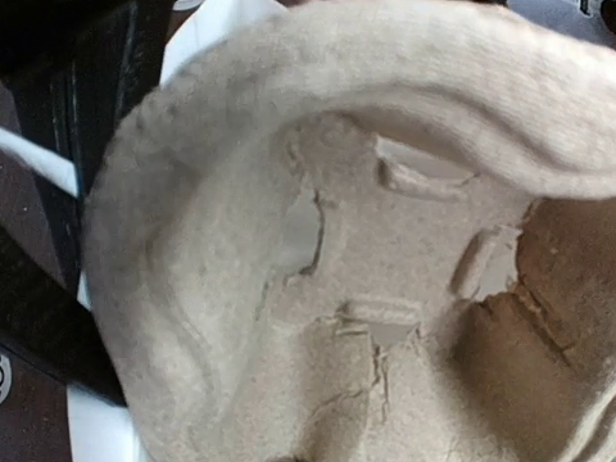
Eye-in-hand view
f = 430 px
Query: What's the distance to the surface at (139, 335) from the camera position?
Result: Around 5.9 centimetres.
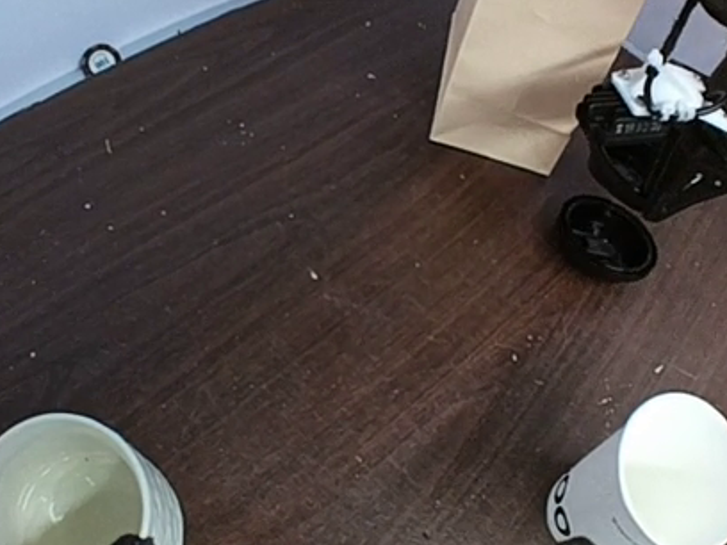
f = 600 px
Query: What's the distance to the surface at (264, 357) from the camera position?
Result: Around 37.9 centimetres.
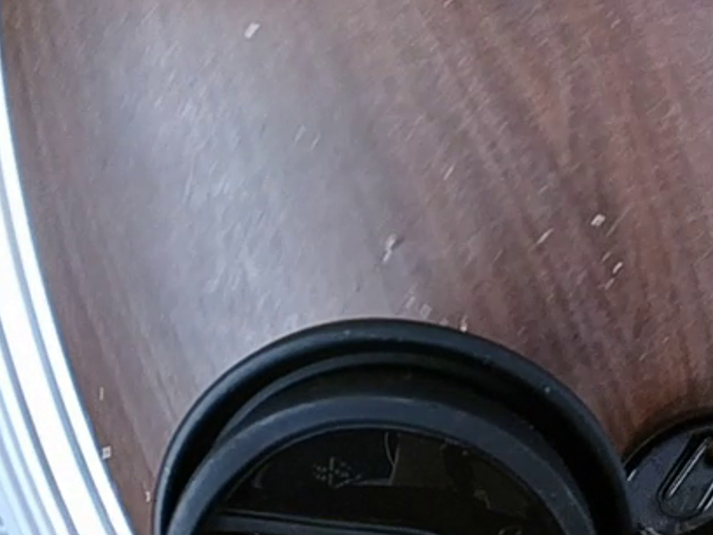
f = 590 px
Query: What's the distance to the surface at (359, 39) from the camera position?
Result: Around 25.5 centimetres.
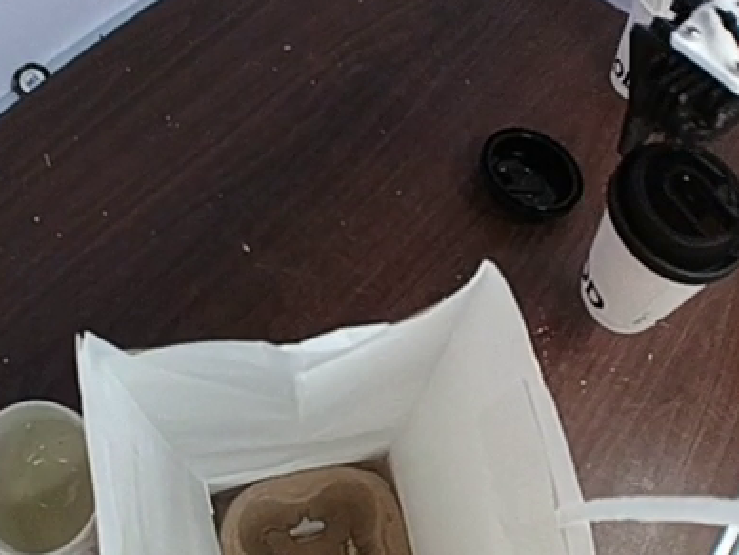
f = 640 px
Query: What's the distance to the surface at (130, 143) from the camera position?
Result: Around 51.6 centimetres.
